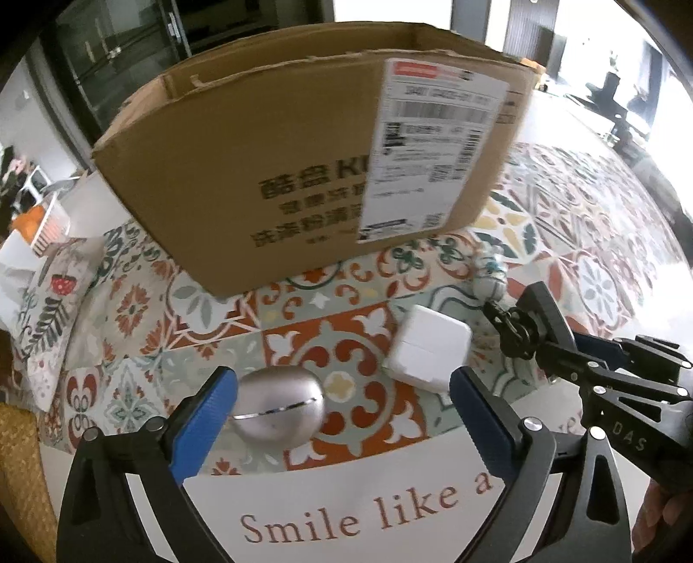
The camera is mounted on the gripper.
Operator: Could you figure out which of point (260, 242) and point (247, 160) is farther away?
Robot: point (260, 242)
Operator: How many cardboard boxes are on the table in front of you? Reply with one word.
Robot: One
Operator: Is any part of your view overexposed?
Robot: Yes, the bright area at the top right is washed out.
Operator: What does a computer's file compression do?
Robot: Makes files take up less space
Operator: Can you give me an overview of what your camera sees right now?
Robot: A large brown cardboard box with a white shipping label stands on a surface covered in colourful patterned tiles. In front of it are a shiny, rounded silver object and a small white square-shaped one, with gripper fingers reaching in from the bottom edge. Another black gripper-like device comes in from the right, with part of a person's hand near the lower corner.
